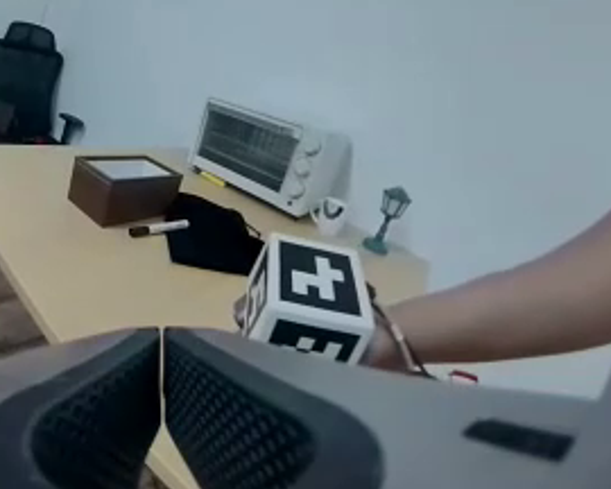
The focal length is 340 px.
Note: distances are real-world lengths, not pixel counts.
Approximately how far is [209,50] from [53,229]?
1107 mm

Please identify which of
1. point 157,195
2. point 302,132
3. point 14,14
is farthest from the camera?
point 14,14

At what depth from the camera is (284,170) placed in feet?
3.147

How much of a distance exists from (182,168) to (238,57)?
0.525 meters

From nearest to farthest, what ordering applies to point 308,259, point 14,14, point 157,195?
point 308,259
point 157,195
point 14,14

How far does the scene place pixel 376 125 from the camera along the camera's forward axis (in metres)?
1.112

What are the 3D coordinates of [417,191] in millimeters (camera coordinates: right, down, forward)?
(352, -153, 1128)

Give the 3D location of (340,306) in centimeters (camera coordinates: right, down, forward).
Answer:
(2.1, 3.6, 21.3)

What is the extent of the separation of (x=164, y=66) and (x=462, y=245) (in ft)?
4.500

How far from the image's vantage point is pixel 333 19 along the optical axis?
105.3cm

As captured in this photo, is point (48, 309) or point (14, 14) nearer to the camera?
point (48, 309)

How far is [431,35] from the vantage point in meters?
0.987

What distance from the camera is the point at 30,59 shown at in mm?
1308

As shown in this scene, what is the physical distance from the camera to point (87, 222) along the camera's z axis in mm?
524

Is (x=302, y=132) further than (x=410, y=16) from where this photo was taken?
No

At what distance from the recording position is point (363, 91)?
1.097m

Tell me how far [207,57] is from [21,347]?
4.498ft

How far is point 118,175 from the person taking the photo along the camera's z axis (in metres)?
0.553

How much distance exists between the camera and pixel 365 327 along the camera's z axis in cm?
21.0

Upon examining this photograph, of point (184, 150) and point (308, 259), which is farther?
point (184, 150)

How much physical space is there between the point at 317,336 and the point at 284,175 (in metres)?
0.793

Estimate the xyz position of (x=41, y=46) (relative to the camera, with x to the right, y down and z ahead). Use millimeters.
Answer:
(-1457, -1132, 1326)

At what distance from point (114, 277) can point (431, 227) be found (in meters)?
0.961
